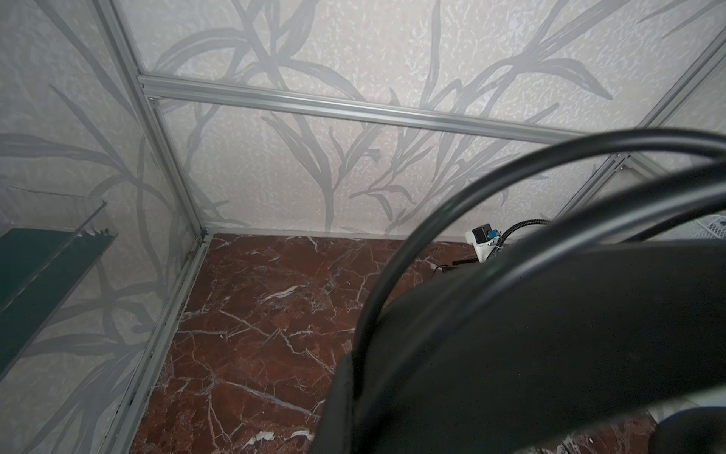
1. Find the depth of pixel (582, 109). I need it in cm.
64.5
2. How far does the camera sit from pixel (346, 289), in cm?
70.1
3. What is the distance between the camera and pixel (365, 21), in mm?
486
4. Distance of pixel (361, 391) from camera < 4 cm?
No.
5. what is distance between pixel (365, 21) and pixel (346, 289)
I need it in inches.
22.6
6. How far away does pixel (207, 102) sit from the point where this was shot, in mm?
551
